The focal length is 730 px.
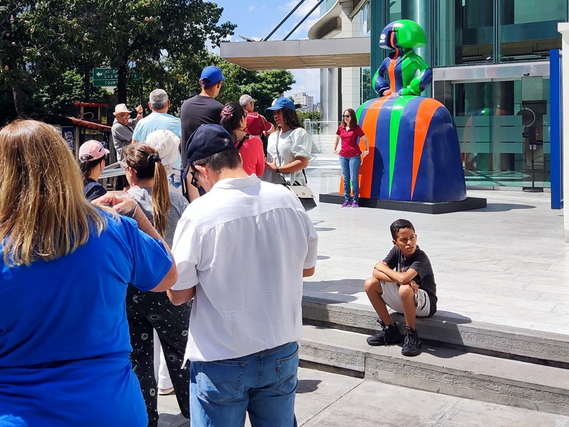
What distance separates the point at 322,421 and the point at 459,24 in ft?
55.2

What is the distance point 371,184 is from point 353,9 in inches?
1696

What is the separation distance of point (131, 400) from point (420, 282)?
3246 mm

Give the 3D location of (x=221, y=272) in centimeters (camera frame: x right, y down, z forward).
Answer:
(-24, 23, 281)

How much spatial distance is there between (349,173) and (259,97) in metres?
52.0

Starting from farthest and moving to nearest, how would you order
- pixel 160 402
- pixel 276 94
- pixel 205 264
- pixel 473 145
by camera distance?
pixel 276 94
pixel 473 145
pixel 160 402
pixel 205 264

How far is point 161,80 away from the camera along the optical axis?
27.6 metres

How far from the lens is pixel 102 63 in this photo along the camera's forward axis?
87.9 ft

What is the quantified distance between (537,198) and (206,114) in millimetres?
11935

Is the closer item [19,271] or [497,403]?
[19,271]

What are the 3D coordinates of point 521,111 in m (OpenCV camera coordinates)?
(5.98, -2.59, 18.39)

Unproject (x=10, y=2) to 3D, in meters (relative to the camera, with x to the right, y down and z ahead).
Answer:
(-8.32, -6.40, 21.76)

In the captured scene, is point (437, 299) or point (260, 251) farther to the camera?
point (437, 299)

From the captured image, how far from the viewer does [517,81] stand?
18.4m

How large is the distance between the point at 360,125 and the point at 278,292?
10502mm

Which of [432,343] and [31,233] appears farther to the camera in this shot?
[432,343]

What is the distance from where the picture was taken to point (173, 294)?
112 inches

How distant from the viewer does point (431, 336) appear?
17.4 ft

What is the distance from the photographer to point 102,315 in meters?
2.20

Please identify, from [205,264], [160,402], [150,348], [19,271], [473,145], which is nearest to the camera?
[19,271]

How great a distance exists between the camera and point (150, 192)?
13.8ft

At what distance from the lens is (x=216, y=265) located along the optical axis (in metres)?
2.80

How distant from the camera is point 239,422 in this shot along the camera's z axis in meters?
2.80
